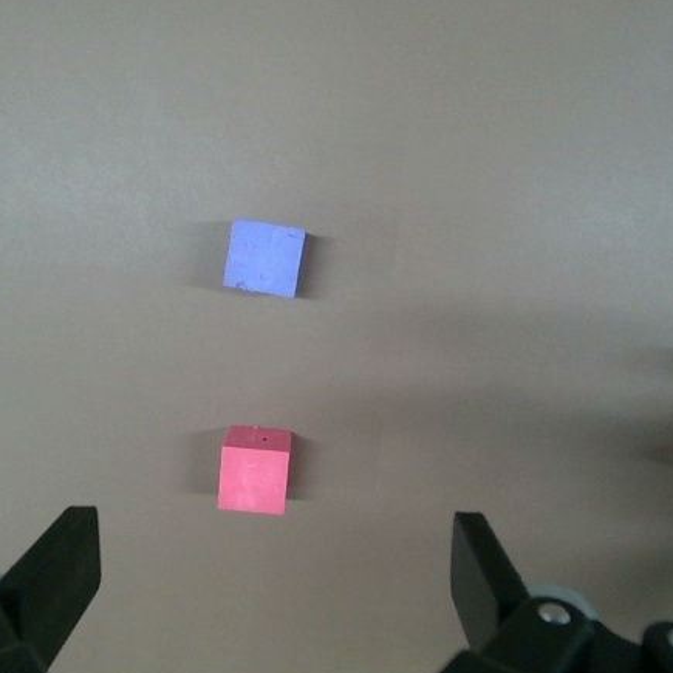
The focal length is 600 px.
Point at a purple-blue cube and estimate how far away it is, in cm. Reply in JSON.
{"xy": [266, 251], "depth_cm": 50.6}
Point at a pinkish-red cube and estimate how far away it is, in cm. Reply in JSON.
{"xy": [256, 452], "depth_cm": 52.7}
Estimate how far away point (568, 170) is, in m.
0.558
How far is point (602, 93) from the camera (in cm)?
55.0
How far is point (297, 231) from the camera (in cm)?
50.4
